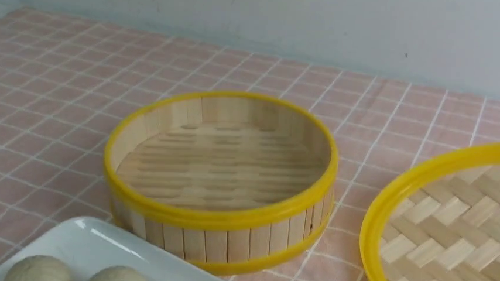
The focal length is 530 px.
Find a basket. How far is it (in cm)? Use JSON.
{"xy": [222, 157], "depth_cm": 55.0}
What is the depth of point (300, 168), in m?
0.529
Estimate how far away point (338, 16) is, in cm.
73.6
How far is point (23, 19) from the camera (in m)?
0.991
